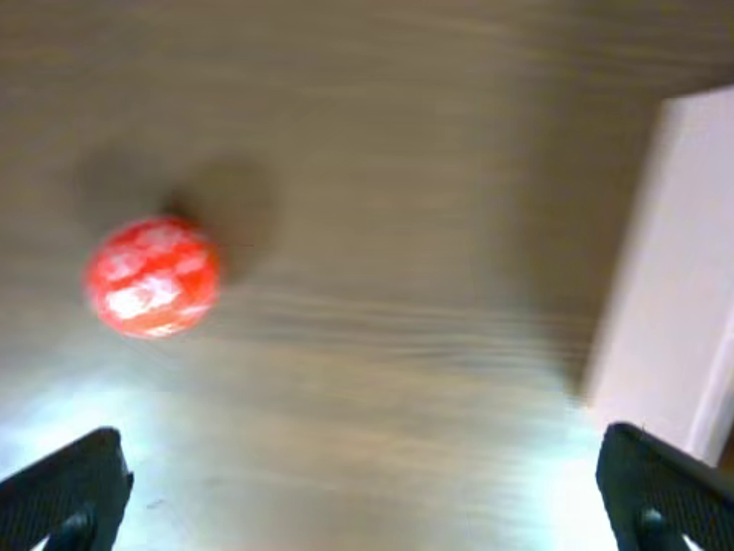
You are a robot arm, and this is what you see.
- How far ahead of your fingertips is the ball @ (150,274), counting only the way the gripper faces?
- 6 in
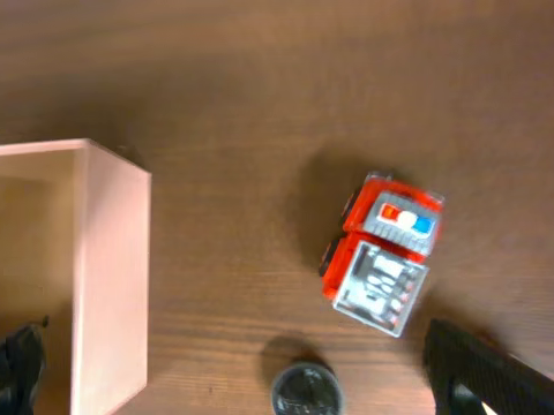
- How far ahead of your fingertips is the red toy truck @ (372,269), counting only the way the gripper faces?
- 4 in
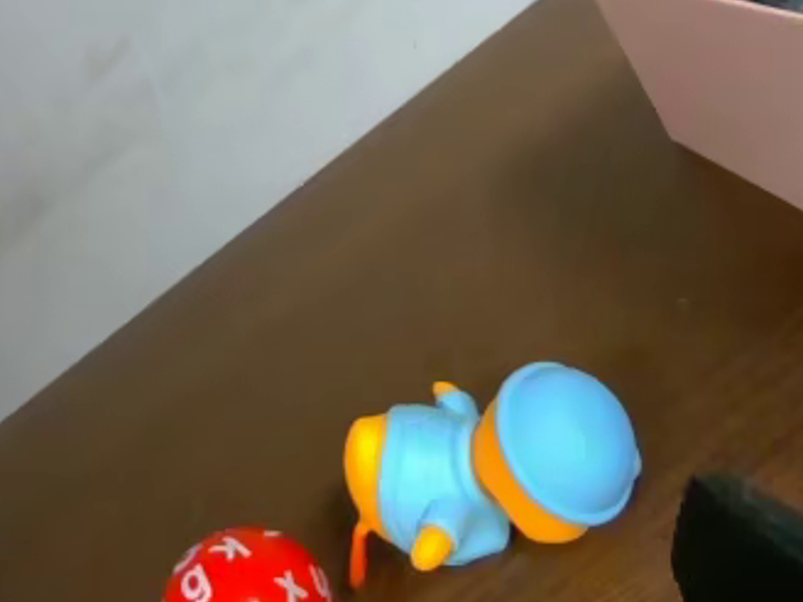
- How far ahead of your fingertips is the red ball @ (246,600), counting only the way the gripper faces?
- 4 in
